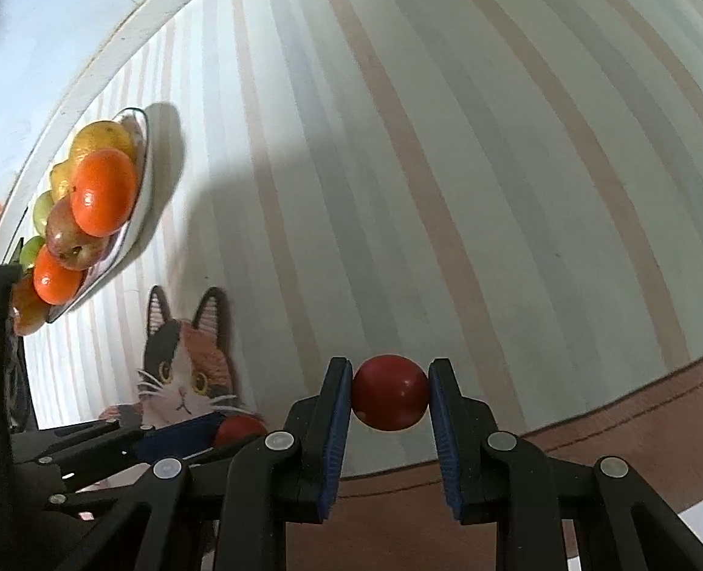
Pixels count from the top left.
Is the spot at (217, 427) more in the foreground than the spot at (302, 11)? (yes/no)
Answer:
yes
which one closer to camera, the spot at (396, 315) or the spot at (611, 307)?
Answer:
the spot at (611, 307)
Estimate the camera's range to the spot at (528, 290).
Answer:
14.8 cm
